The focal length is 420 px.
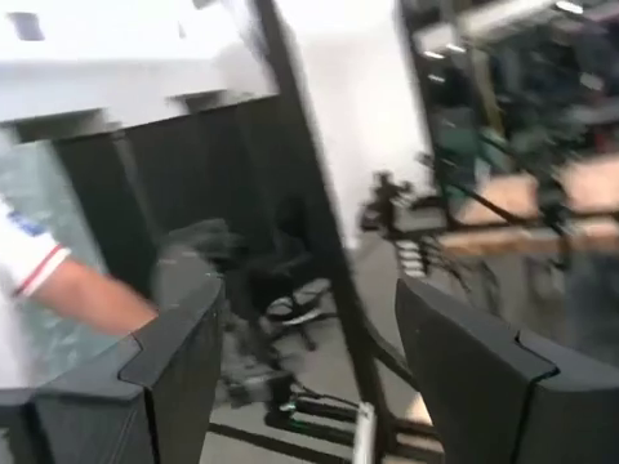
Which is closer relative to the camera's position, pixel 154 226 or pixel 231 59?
pixel 154 226

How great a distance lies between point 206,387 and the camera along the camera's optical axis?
8.5 centimetres

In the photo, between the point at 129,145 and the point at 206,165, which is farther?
the point at 206,165

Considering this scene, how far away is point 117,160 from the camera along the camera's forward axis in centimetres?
254.2

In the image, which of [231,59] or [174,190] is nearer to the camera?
[174,190]

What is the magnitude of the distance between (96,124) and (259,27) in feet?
11.70

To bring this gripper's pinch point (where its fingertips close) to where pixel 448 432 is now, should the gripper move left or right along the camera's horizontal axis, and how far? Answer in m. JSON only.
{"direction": "right", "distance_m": 0.025}

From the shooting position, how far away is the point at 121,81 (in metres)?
3.81

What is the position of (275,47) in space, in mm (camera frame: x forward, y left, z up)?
(585, 49, 261)

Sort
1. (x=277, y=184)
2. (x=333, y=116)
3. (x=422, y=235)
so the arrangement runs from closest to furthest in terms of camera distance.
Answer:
1. (x=422, y=235)
2. (x=277, y=184)
3. (x=333, y=116)

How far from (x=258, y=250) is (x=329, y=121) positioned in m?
2.00

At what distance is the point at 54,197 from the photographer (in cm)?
209.4

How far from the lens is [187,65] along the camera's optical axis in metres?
4.39

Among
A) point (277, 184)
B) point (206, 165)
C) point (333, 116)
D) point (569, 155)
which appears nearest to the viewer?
point (569, 155)

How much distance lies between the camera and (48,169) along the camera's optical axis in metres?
2.08

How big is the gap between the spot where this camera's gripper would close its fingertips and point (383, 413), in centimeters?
68.6

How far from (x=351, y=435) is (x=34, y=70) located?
3812 millimetres

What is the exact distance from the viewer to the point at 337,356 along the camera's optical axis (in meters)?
2.77

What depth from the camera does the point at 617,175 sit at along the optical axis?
1.93m

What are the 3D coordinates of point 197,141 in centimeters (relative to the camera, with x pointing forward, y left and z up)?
(297.9, 81.3, 66.0)

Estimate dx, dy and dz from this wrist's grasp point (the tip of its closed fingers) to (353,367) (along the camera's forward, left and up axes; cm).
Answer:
(59.5, -7.0, -20.9)

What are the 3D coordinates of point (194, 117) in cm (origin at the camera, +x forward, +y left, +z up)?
(298.7, 84.5, 83.3)

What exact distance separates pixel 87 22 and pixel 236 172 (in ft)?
6.88

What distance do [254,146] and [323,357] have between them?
1.71 m

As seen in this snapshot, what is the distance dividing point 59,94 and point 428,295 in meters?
4.12

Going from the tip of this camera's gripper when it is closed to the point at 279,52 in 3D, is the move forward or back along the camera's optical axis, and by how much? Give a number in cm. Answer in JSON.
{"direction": "forward", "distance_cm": 47.7}

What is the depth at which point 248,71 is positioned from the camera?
15.025ft
